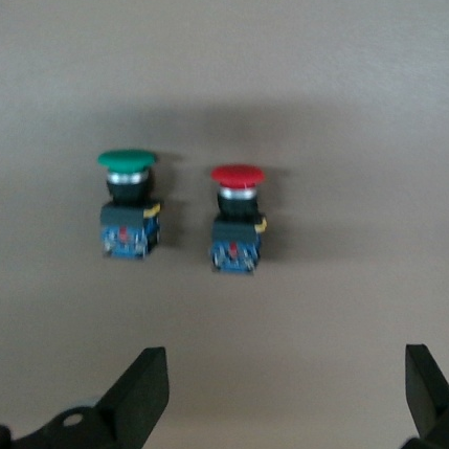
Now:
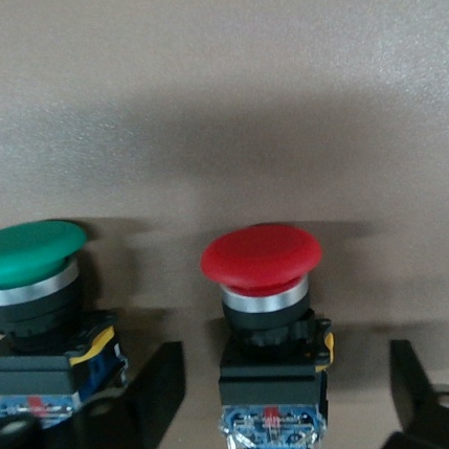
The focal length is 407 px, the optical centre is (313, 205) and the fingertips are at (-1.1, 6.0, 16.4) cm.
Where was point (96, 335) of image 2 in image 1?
[154, 205]
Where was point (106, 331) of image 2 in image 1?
[157, 205]
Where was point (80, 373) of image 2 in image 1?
[145, 222]
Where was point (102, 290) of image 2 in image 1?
[154, 189]
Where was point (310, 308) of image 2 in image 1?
[256, 204]
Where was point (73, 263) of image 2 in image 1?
[147, 171]
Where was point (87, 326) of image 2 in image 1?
[148, 202]
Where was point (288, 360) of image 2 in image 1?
[243, 222]
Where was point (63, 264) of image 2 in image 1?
[143, 170]
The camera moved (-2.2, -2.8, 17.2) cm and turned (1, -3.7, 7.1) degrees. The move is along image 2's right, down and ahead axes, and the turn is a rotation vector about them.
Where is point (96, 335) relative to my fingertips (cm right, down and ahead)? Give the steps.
Match in image 1: (154, 205)
Lens distortion: small
With the camera's turn undone = (154, 205) rotated by (-1, 3.7, -7.1) degrees = (185, 230)
Parallax in y = 230 - 335 = -105 px
Pixels from centre = 230 - 205 = 25 px
Depth = (focal length * move down - pixels from centre * move ahead) / parallax = (407 * (-2.8) - 25 * 17.2) / (-105) = (-1139.6 - 430) / (-105) = -1569.6 / (-105) = 14.9 cm
Right of the camera = (x - centre x) * depth / focal length = (96 - 313) * 14.9 / 407 = -7.9 cm
Down from the camera = (y - centre y) * depth / focal length = (335 - 205) * 14.9 / 407 = 4.8 cm
From the fingertips = (right, down, depth) - fingertips = (-7.9, 4.8, 14.9) - (-1.1, 6.0, 16.4) = (-6.8, -1.2, -1.5) cm
Between the fingers? no
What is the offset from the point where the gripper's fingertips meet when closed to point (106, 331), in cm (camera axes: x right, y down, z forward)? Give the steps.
Match in image 1: (157, 205)
Lens distortion: small
With the camera's turn undone = (157, 205) rotated by (-1, 3.7, -7.1) degrees = (188, 229)
Parallax in y = 229 - 331 = -102 px
Pixels from centre = 229 - 205 = 24 px
Depth = (focal length * move down - pixels from centre * move ahead) / parallax = (407 * (-2.8) - 24 * 17.2) / (-102) = (-1139.6 - 412.8) / (-102) = -1552.4 / (-102) = 15.2 cm
Right of the camera = (x - centre x) * depth / focal length = (106 - 313) * 15.2 / 407 = -7.7 cm
Down from the camera = (y - centre y) * depth / focal length = (331 - 205) * 15.2 / 407 = 4.7 cm
From the fingertips = (right, down, depth) - fingertips = (-7.7, 4.7, 15.2) - (-1.1, 6.0, 16.4) = (-6.6, -1.3, -1.2) cm
Between the fingers? no
